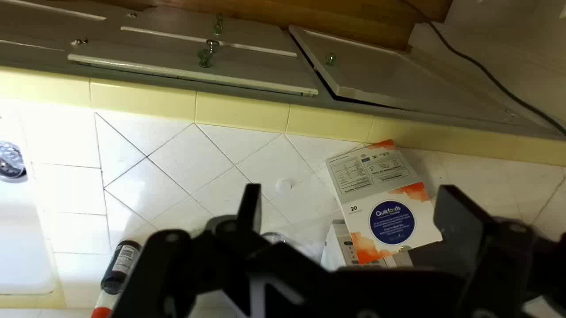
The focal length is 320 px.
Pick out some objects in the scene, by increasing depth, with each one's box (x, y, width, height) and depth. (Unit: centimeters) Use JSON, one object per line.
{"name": "white orange cardboard box", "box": [326, 140, 116, 124], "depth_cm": 49.7}
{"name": "grey cabinet door", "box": [68, 32, 250, 64], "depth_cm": 63.2}
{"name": "black bottle", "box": [101, 240, 40, 55], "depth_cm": 65.1}
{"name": "grey cabinet door", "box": [0, 0, 132, 50], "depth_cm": 70.4}
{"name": "metal sink drain", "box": [0, 141, 26, 38], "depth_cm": 78.4}
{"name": "white sink", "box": [0, 111, 55, 183], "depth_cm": 79.9}
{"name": "grey cabinet door", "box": [290, 26, 241, 99], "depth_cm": 84.2}
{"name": "grey cabinet door", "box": [121, 7, 176, 50], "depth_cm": 95.1}

